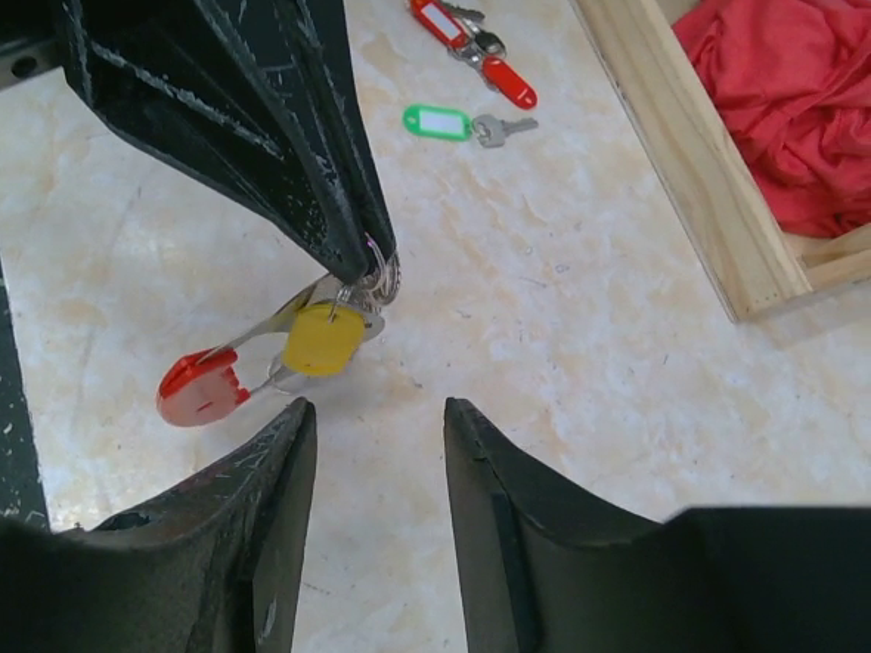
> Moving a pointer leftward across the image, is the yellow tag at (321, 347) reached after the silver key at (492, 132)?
yes
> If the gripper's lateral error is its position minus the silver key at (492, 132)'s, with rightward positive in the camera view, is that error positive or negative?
negative
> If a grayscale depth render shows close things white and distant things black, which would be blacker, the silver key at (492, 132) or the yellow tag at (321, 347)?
the silver key
